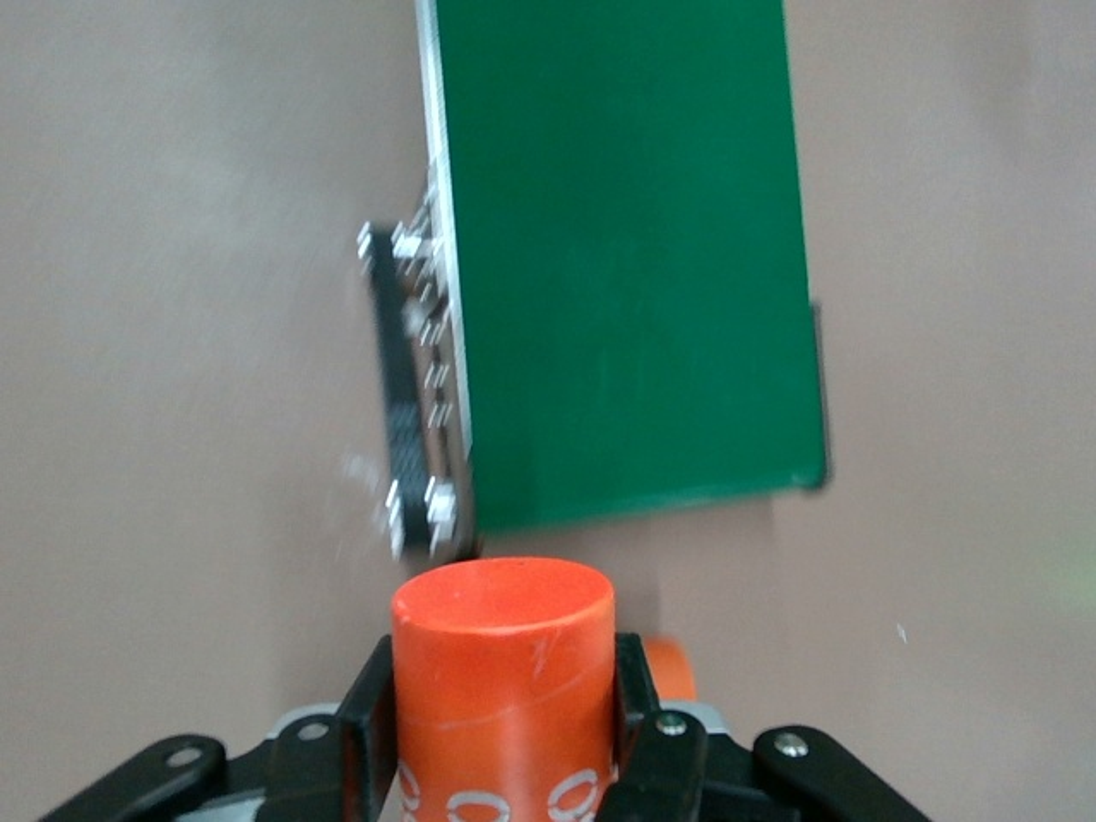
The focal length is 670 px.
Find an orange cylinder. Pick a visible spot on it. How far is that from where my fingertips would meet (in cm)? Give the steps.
Where the fingertips would meet: at (511, 669), depth: about 16.4 cm
Orange cylinder: at (504, 649), depth: about 12.2 cm
Forward = object depth - fingertip depth = 12.2 - 16.4 = -4.2 cm
Right of the fingertips: about 0.1 cm
Down from the fingertips: about -2.0 cm
Straight-line distance = sqrt(forward^2 + right^2 + down^2) = sqrt((-4.2)^2 + 0.1^2 + (-2.0)^2) = 4.7 cm
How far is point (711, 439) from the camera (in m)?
0.261
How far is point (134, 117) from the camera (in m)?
0.261
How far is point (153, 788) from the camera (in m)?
0.099
